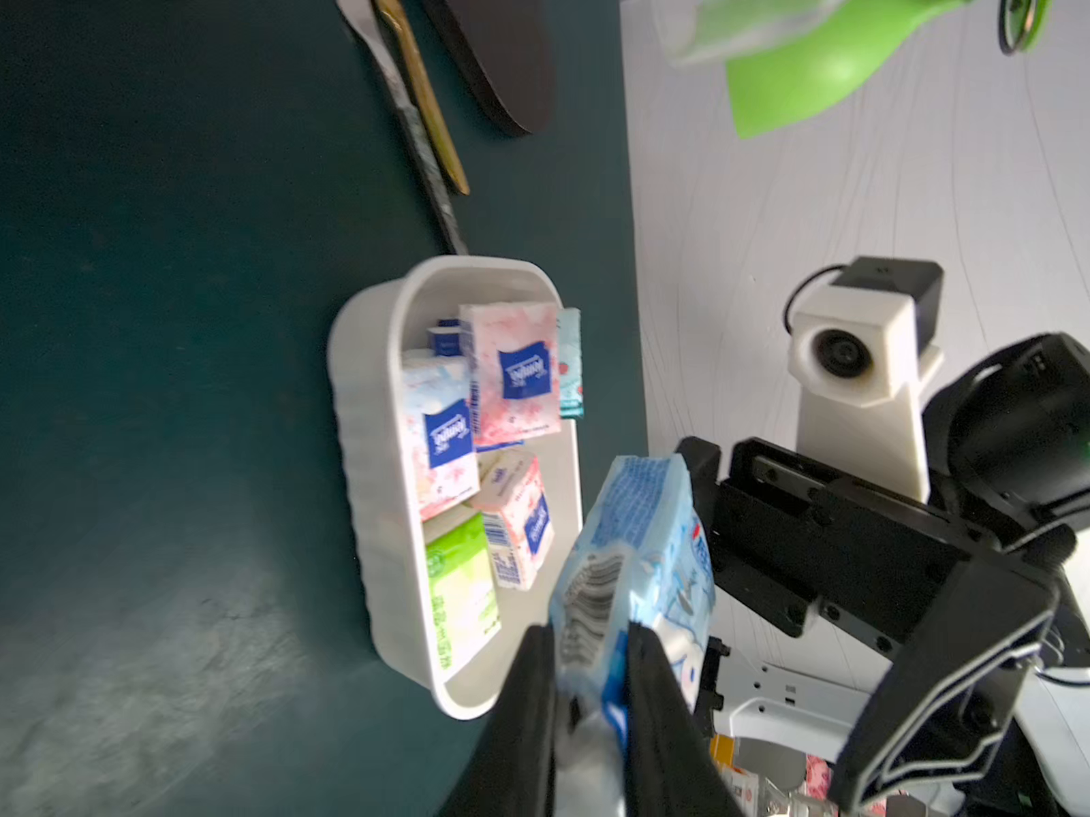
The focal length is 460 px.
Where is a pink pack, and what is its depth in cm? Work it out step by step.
Position in the image: (511, 333)
Edges: (508, 303), (512, 441)
Size in pixels = sqrt((512 - 508)**2 + (441 - 303)**2) = 138 px
Real size ~ 7.2 cm
Depth = focal length * real size / size in pixels = 460 * 7.2 / 138 = 24.0 cm
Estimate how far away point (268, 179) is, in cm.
21.3
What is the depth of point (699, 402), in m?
0.688
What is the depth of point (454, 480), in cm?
24.1
